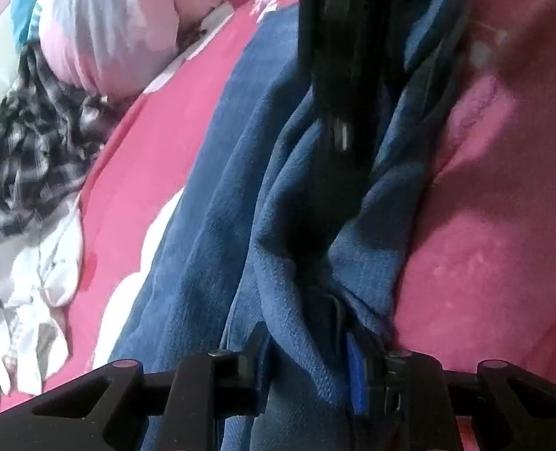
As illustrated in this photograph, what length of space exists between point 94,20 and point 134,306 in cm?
40.6

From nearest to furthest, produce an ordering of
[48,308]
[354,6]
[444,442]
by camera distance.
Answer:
[444,442] < [354,6] < [48,308]

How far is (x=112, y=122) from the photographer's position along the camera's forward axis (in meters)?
0.603

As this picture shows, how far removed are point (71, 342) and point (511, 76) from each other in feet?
1.425

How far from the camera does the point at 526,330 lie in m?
0.125

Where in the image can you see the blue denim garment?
[215, 178]

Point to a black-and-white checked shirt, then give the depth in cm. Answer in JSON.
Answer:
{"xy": [12, 167], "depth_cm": 56.7}

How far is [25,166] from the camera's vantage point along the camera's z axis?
576 mm

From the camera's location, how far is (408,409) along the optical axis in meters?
0.077

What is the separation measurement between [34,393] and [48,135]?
1.264ft

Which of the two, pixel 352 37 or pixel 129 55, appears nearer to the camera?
pixel 352 37

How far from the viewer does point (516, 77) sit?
16.9 centimetres

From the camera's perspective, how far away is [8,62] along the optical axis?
116.4 centimetres

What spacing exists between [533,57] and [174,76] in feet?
1.511

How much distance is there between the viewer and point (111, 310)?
0.352 m

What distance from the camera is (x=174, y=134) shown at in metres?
0.416

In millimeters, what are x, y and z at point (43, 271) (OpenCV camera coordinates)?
(-323, 61, 536)

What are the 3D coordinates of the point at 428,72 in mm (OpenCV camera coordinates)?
(70, -73, 188)

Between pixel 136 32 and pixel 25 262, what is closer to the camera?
pixel 136 32

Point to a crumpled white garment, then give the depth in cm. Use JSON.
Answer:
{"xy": [18, 306], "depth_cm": 56.1}
